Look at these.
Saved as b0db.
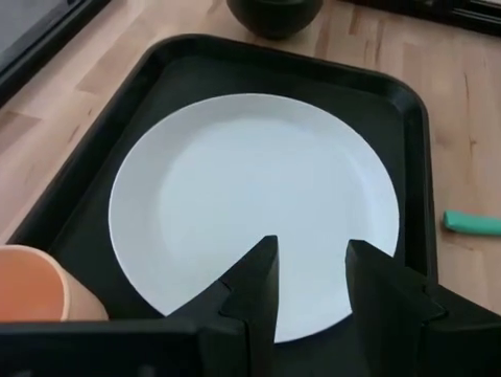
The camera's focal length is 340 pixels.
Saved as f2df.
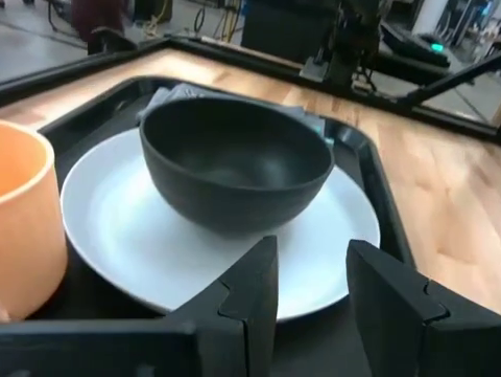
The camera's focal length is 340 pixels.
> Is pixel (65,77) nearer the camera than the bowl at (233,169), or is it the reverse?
That would be the bowl at (233,169).
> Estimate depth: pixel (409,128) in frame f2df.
The depth is 0.519 m.
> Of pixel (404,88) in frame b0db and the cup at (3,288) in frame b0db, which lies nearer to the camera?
That would be the cup at (3,288) in frame b0db.
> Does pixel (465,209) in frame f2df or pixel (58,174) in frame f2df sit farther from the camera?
Pixel (465,209) in frame f2df is further.
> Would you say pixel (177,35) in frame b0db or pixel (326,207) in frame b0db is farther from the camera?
Pixel (177,35) in frame b0db is farther.
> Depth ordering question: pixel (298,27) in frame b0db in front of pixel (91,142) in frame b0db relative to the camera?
no
